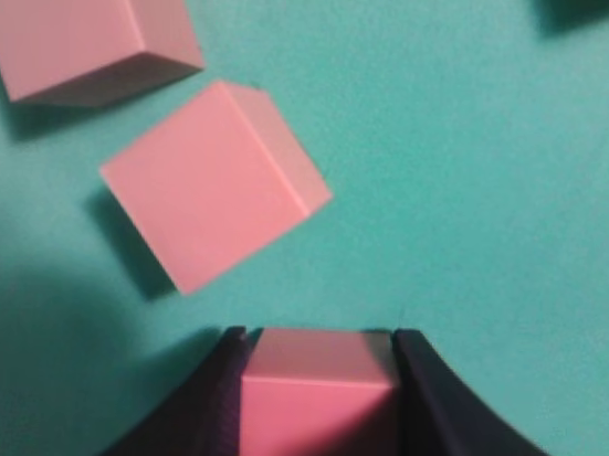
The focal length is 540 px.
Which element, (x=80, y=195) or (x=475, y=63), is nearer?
(x=475, y=63)

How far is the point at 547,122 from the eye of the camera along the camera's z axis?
0.114m

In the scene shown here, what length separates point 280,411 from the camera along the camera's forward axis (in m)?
0.102

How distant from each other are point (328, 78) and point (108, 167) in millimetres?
52

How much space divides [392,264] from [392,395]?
0.035 meters

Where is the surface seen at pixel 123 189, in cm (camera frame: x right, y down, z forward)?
(-3.5, -0.7, 10.5)

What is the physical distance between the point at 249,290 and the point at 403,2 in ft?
0.251

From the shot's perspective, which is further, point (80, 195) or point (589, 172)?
point (80, 195)

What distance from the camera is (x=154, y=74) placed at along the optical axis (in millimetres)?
117

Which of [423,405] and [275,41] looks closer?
[423,405]

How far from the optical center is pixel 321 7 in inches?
4.77

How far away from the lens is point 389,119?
122 millimetres

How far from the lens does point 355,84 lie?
122 millimetres

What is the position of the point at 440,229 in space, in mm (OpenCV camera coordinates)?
(31, 0, 123)

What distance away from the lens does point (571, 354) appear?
12.2 cm

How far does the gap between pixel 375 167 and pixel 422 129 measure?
14 mm

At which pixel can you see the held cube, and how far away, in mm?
[316, 405], 101 mm

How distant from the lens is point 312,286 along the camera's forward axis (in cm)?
13.2
